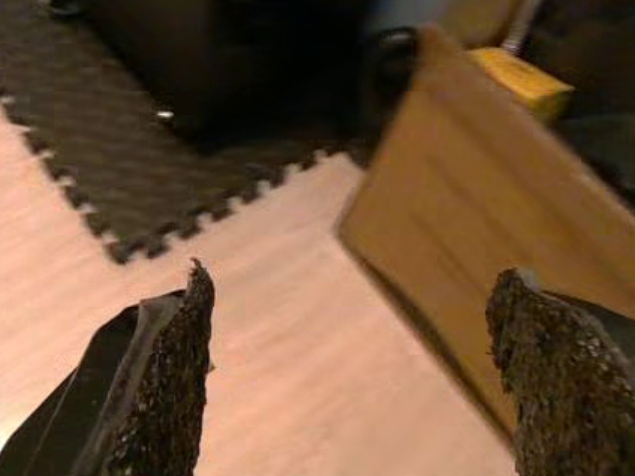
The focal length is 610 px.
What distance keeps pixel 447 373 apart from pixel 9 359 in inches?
21.64

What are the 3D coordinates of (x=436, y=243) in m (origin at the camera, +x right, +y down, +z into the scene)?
(0.136, 0.006, 0.717)

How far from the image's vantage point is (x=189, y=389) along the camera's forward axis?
0.091m

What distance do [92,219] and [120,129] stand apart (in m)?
0.147

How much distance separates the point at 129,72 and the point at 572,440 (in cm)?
94.0

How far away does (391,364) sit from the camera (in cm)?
81.3

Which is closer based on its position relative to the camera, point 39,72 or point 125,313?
point 125,313

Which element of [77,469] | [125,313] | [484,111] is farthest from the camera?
[484,111]

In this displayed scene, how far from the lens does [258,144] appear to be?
908mm

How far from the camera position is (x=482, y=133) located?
0.577 metres

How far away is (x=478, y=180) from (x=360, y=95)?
303 mm

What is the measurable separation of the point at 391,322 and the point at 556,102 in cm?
36.3

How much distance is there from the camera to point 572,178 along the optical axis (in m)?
0.516

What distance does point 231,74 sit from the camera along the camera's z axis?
78.1 cm

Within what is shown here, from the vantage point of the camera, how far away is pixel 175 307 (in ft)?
0.290

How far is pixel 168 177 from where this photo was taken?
85.1cm

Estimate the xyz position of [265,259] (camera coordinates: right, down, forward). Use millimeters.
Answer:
(-72, 30, 841)

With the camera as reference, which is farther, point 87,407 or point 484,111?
point 484,111

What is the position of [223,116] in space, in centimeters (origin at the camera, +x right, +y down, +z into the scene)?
(-13.0, -16.7, 84.3)

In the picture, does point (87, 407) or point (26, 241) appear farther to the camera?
point (26, 241)

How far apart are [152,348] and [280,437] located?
2.286 feet

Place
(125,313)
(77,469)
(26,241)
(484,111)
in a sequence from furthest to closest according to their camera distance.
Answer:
(26,241) > (484,111) > (125,313) > (77,469)

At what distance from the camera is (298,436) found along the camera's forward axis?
741mm
